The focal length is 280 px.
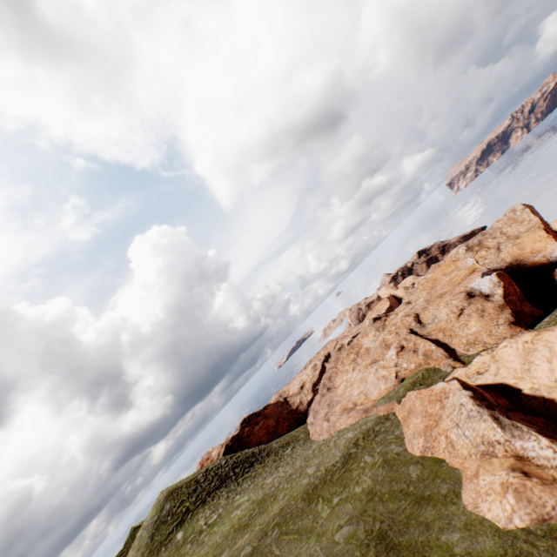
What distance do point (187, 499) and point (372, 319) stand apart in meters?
45.7

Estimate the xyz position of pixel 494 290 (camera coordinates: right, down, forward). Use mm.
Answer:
(24971, 1357, 32156)

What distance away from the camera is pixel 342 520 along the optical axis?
16.0 m

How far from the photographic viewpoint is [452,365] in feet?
95.8

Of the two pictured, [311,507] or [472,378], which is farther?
[472,378]

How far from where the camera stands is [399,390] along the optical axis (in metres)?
31.3

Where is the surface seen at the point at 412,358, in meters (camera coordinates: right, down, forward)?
(16.85, 10.04, 35.12)

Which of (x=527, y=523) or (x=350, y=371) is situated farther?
(x=350, y=371)

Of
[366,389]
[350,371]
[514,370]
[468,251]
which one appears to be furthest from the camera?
[468,251]

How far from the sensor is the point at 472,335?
31.3m

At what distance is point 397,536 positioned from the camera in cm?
1277

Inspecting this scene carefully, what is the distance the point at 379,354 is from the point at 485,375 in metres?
23.7

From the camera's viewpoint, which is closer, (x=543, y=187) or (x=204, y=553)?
(x=204, y=553)

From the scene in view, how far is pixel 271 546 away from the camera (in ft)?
59.0

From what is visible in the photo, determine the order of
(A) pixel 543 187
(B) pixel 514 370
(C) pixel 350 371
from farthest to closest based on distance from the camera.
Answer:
(A) pixel 543 187
(C) pixel 350 371
(B) pixel 514 370

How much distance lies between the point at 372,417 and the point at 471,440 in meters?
14.7

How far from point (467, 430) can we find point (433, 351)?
755 inches

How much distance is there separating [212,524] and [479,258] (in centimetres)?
6602

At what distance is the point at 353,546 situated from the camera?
43.5 feet

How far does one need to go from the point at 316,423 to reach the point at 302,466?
11.6 meters

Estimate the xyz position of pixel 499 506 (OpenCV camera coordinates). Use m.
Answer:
(8.89, 9.17, 11.23)

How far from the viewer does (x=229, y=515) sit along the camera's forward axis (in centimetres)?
2881

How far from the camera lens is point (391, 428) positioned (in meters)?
24.0
